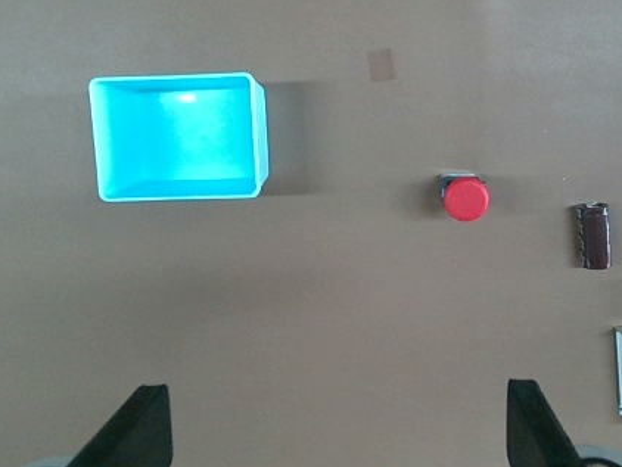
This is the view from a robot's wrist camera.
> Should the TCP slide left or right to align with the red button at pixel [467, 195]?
Right.
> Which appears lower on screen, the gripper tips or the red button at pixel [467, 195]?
The gripper tips are lower in the picture.
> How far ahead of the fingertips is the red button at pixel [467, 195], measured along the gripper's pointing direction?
About 330 mm, forward only.
